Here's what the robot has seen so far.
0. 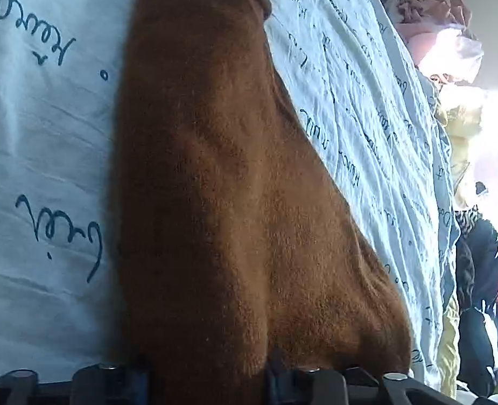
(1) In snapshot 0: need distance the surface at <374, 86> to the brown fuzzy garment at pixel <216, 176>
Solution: 38.3 centimetres.
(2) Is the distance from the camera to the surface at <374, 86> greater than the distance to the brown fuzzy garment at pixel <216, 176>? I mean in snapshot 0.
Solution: Yes.
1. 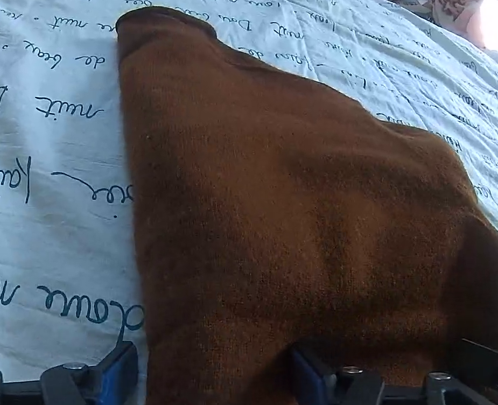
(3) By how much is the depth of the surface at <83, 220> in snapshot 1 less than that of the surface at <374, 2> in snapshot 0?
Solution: 37.0 centimetres.
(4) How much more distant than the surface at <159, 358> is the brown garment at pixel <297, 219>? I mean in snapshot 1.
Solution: 5.0 centimetres.
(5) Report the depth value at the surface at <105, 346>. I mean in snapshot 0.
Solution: 12.6 centimetres.
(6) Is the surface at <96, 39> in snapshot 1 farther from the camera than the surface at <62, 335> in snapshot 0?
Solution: Yes.
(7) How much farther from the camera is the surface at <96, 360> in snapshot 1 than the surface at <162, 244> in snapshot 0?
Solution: 2.4 centimetres.
